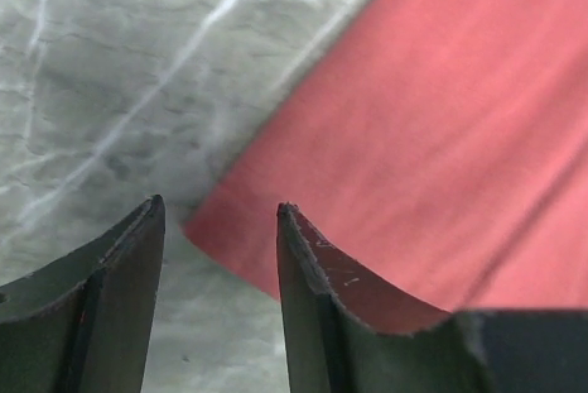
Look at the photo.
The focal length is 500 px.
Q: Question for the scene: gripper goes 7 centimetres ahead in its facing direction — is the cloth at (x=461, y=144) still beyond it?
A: Nope.
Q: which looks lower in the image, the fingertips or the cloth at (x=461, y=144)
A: The fingertips.
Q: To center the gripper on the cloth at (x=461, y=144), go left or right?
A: right
